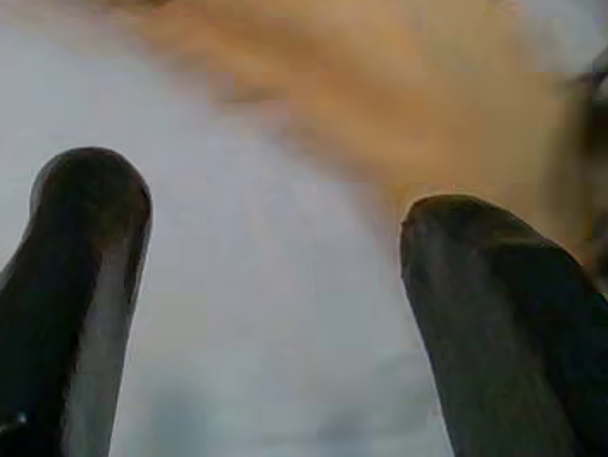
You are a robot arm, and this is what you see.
How much distance separates the camera from pixel (574,390)?
6.6 cm
So how far away from us is pixel (350,119) in this picture?
26.9 cm
What's the range from the camera to pixel (245,52)?
27.8 cm
Depth check: which is nearer the camera, pixel (589,304) or pixel (453,152)?
Pixel (589,304)
Say the depth of pixel (371,159).
26.8 cm
How far into the scene is pixel (364,204), counting from the camera?
27.2 cm
